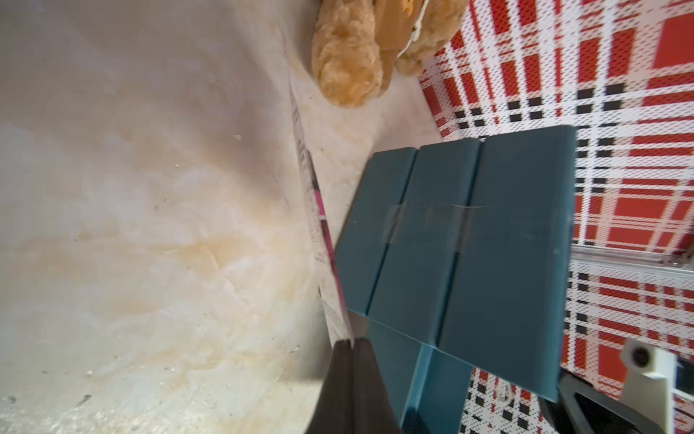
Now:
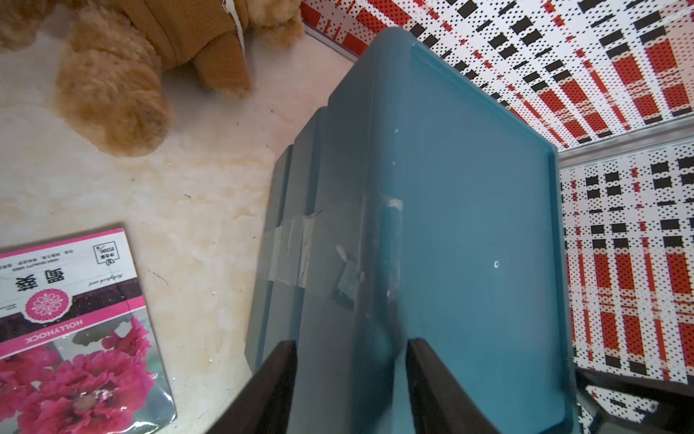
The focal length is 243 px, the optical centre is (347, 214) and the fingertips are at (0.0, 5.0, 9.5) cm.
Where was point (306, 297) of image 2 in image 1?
[463, 259]
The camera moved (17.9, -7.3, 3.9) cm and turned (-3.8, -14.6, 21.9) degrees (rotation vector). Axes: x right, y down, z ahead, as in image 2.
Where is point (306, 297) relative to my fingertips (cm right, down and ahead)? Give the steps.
Same point in image 1: (463, 259)
Lens distortion: small
Without the rotation = (463, 259) rotated by (3.8, 14.6, -21.9) degrees = (557, 182)
Shift in x = 557 - 306 = 251 px
Pixels from centre = 557 - 347 = 210 px
Depth = (focal length · move right - pixels from centre · move ahead) / shift = (243 · 17.9 - 210 · 3.9) / 251 = (4349.7 - 819) / 251 = 3530.7 / 251 = 14.1 cm
Right of the camera ≈ -2.4 cm
Down from the camera ≈ 4.5 cm
From the fingertips = (right, down, depth) - fingertips = (-2.4, 4.5, 14.1) - (0.0, 5.0, 9.5) = (-2.4, -0.5, 4.6) cm
Is that point where the fingertips would close? no
